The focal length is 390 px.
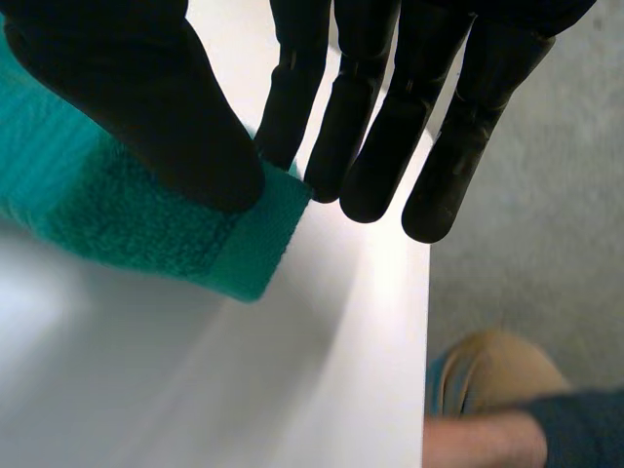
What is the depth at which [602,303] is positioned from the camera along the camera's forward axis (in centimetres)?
72.3

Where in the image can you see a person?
[487, 390]

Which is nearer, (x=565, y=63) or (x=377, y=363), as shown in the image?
(x=377, y=363)

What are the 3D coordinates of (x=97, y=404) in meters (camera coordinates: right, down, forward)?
(-0.076, 0.062, 0.136)

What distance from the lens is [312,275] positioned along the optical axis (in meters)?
0.241

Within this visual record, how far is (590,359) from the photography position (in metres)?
0.794

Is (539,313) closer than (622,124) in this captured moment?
No

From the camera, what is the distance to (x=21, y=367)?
127mm

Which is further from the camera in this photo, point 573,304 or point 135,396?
point 573,304

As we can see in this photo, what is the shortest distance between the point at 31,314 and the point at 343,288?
16.7 cm

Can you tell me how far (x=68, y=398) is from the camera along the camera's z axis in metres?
0.130

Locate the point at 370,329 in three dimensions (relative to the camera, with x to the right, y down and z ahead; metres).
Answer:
(0.040, 0.064, 0.249)

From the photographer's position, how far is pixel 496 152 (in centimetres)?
63.5

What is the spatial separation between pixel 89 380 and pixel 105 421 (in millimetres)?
16

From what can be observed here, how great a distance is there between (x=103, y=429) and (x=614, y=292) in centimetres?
85.7

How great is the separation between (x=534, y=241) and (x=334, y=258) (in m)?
0.592

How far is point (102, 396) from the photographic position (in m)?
0.137

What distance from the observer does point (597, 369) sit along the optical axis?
803 millimetres
